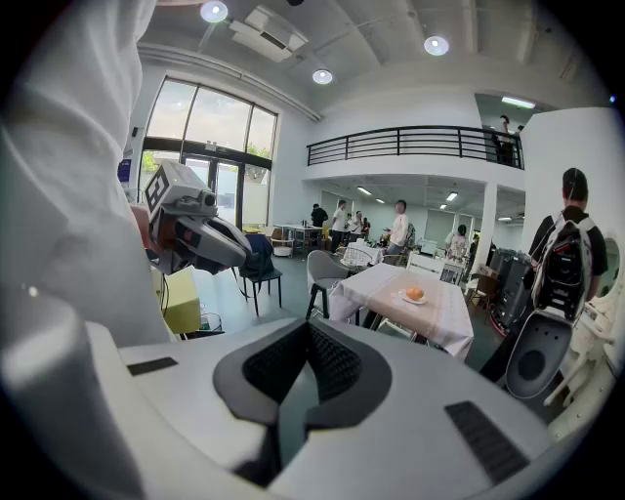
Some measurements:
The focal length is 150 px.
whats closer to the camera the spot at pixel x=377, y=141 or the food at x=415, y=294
the food at x=415, y=294
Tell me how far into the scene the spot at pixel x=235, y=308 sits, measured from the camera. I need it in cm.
159.8 cm
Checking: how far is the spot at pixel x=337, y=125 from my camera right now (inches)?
165.9 in
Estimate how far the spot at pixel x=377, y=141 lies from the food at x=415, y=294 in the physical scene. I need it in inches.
177.1 in
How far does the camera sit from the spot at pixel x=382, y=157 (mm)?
3382 mm
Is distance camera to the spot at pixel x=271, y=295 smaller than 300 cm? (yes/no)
yes
